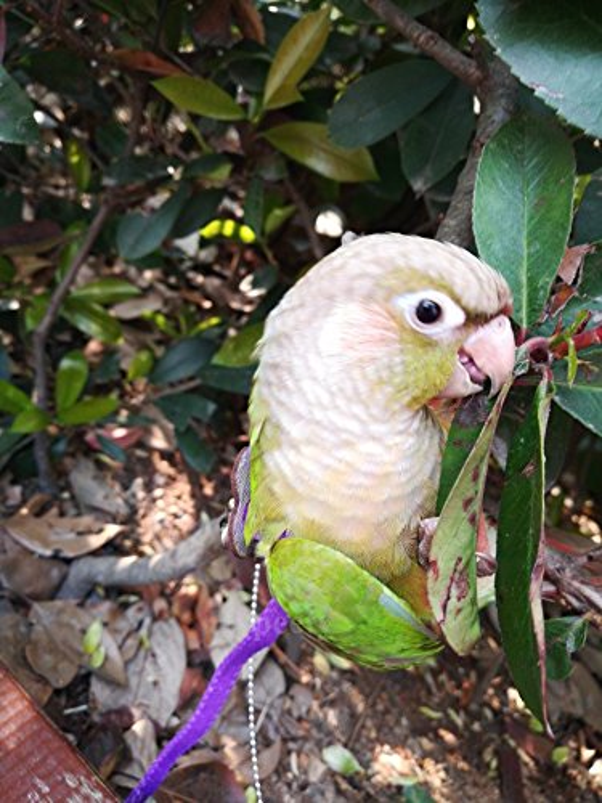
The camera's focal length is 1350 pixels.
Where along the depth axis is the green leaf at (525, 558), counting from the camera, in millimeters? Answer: about 339 mm
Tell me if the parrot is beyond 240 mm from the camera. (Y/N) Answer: Y
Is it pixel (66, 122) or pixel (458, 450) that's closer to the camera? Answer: pixel (458, 450)
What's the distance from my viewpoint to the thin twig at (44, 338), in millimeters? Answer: about 617 mm
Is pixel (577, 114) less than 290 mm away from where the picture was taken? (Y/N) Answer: N
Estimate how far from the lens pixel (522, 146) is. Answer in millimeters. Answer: about 405 mm
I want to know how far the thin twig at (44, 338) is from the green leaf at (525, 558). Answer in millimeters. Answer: about 334 mm
